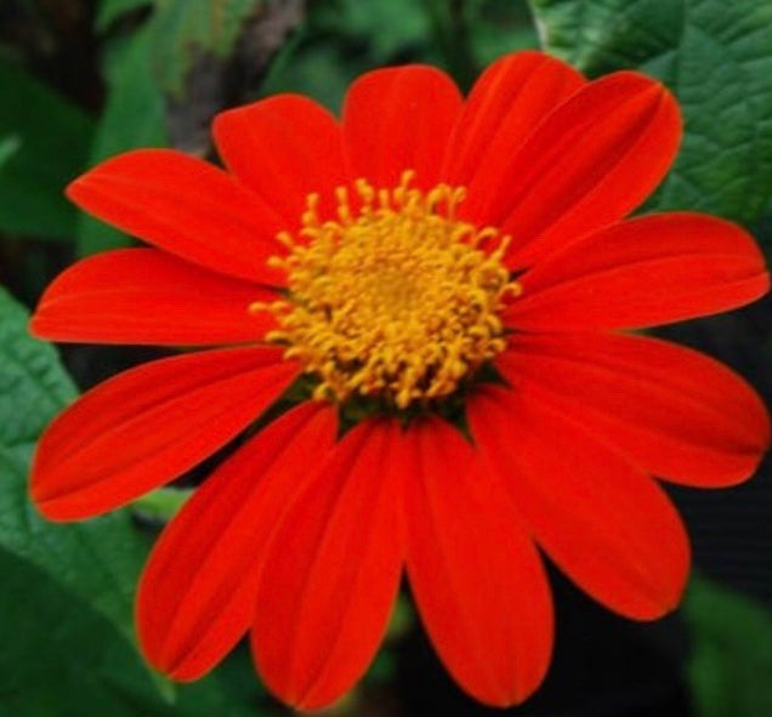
How long is the red petal at (334,572), as best you can tell (centimeters)? Just the number. -> 2.7
Does the red flower at (408,374) surpass 15 cm in width? (Y/N) -> N
I'd like to know the width of the disc floret at (391,295). Answer in centimeters. Just the number. -> 2.6
How wide must the gripper open to fit around the red petal at (334,572) (centimeters)? Just the number. -> 1.2
